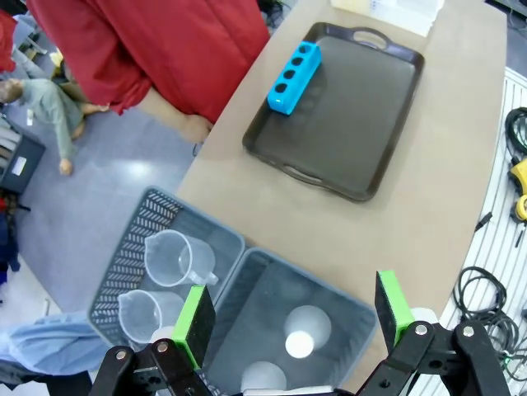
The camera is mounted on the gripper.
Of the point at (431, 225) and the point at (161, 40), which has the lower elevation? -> point at (431, 225)
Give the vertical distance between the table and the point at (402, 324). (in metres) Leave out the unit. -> 0.455
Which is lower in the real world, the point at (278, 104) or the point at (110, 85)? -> point at (278, 104)
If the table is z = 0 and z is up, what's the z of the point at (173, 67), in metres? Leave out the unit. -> 0.120
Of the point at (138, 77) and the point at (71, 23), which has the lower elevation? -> point at (138, 77)
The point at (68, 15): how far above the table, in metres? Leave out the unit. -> 0.364
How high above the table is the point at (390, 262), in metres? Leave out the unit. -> 0.000
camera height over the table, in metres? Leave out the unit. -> 0.560
